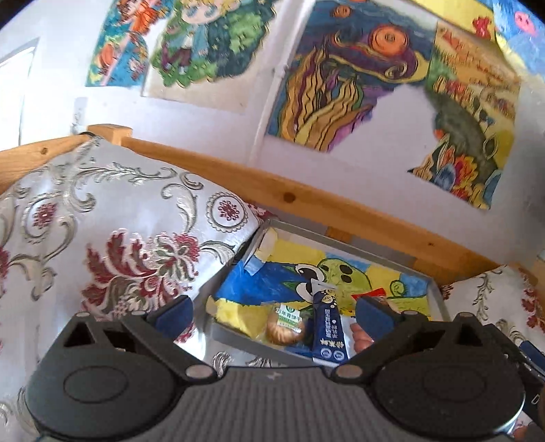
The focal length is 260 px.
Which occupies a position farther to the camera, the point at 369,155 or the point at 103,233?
the point at 369,155

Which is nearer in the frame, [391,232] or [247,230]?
[247,230]

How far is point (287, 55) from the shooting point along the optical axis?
1.387 ft

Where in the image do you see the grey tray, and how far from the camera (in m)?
(385, 278), 0.436 m

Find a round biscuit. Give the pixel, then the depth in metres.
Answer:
[283, 330], 0.271 metres

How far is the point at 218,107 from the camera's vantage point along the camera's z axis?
47.9 cm

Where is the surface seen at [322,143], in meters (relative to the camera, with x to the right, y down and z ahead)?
(0.097, -0.151, 0.472)

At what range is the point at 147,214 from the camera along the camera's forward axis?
0.988 ft

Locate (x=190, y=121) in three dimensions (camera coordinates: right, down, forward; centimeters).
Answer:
(-17.5, -21.5, 49.7)

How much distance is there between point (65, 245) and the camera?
21.3 centimetres

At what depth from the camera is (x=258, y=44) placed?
0.424 metres

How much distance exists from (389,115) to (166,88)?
47.6 cm

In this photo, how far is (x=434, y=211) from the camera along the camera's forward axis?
469 mm

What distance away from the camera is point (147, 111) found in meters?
0.502

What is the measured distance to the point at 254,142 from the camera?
19.33 inches

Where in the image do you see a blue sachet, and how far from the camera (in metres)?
(327, 327), 0.287 metres

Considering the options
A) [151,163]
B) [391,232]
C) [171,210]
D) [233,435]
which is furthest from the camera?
[391,232]

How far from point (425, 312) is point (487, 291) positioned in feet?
0.429

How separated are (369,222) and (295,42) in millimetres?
380

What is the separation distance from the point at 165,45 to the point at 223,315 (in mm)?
576
